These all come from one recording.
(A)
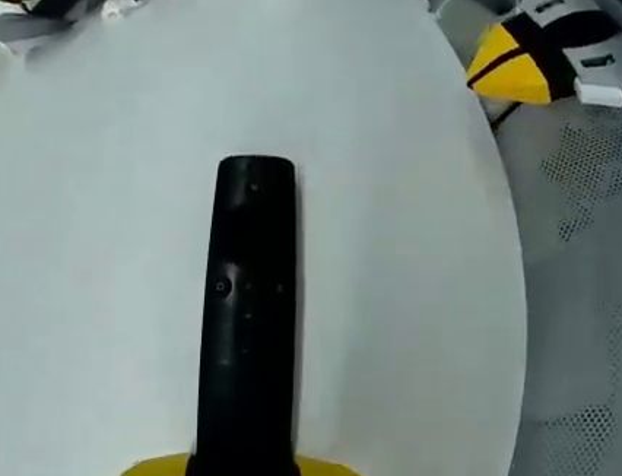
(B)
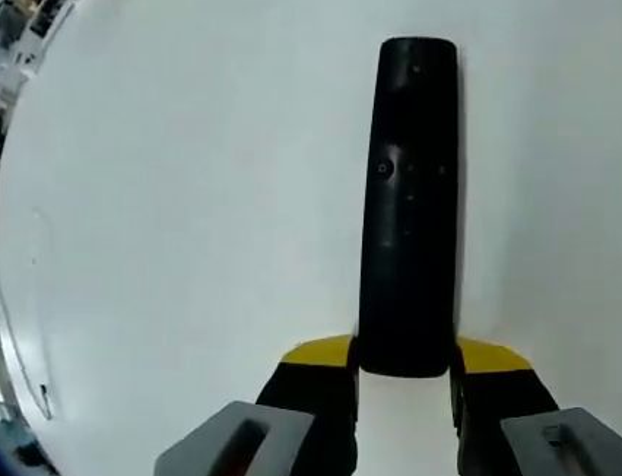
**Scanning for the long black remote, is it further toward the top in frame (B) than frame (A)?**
yes

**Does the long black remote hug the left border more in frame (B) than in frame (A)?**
no

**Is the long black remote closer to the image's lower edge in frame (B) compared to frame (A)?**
no

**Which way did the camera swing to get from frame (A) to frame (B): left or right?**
left

